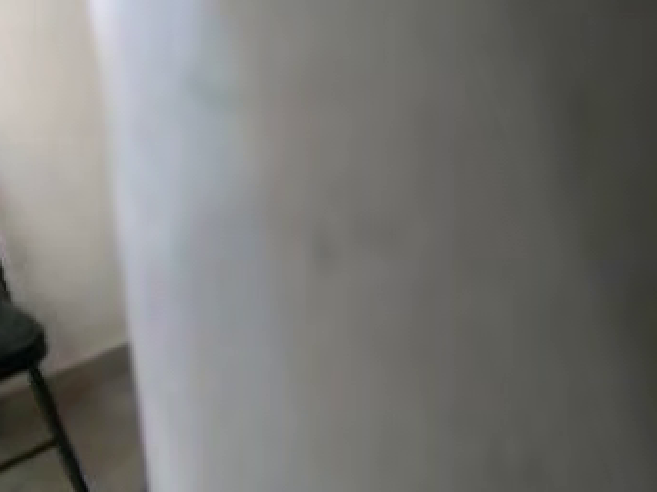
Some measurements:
Q1. What's the camera's distance to pixel <332, 324>? A rough figure will do.
A1. 0.07 meters

Q2. What's the depth to pixel <213, 293>? A rough figure will do.
A2. 0.07 meters

Q3. How far is pixel <650, 240> from me, looking through this camera? A rough figure will do.
A3. 0.06 meters

Q4. How far is pixel <272, 435> to pixel <562, 341>? A rough figure will do.
A4. 0.03 meters

Q5. Kindly provide the distance between pixel <332, 324> and pixel <213, 267>. A rough figure will do.
A5. 0.01 meters

Q6. Along the viewing direction, how far away is pixel <562, 341>? A rough figure will do.
A6. 0.07 meters

Q7. Quick one: depth of pixel <272, 286>? A rough figure will do.
A7. 0.07 meters

Q8. what depth is pixel <213, 267> at
A rough figure will do.
A8. 0.07 meters

